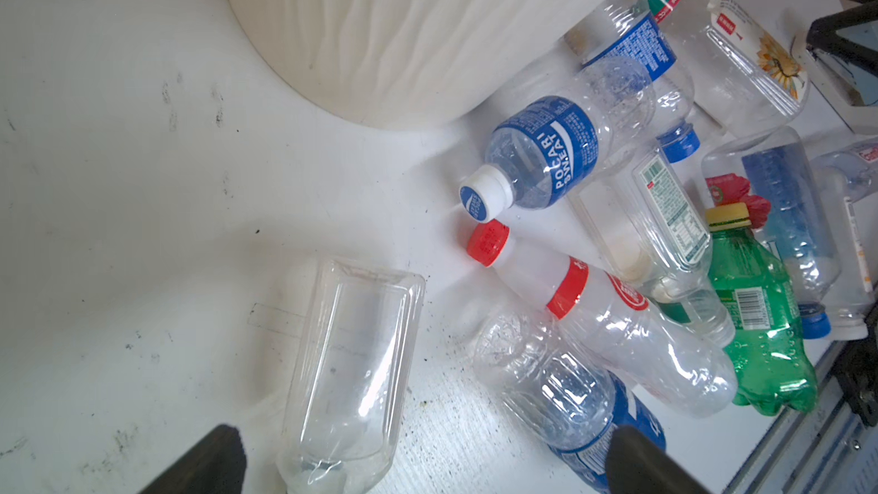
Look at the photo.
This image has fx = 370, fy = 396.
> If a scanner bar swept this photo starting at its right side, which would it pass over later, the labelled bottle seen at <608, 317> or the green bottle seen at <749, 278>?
the labelled bottle
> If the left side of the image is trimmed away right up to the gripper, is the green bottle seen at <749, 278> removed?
no
